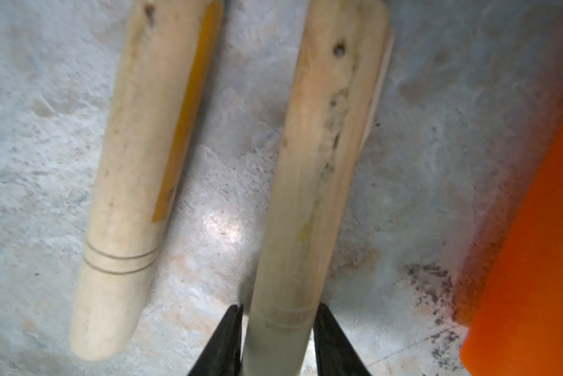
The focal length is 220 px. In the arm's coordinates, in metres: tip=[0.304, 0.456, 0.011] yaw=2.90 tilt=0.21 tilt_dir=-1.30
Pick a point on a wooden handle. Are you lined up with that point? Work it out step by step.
Wooden handle: pixel (172, 31)
Where the gripper would land: (275, 310)
Offset right in the image ~ -0.025 m
Offset up in the image ~ 0.096 m
Image right, in the arm's axes = (cos(yaw), sin(yaw)) = (cos(2.90), sin(2.90)) = (-0.971, 0.239)
Image up, in the arm's axes = (-sin(yaw), cos(yaw)) = (-0.239, -0.971)
Move = offset right * image right + offset up * image up = -0.025 * (-0.971, 0.239) + 0.096 * (-0.239, -0.971) = (0.001, -0.099) m
Goal = tip + move = (0.304, 0.456) + (0.001, -0.099) = (0.305, 0.357) m
Distance to move = sqrt(0.001**2 + (-0.099)**2) = 0.099 m
Lined up (within 0.02 m)? 0.099 >= 0.02, so no
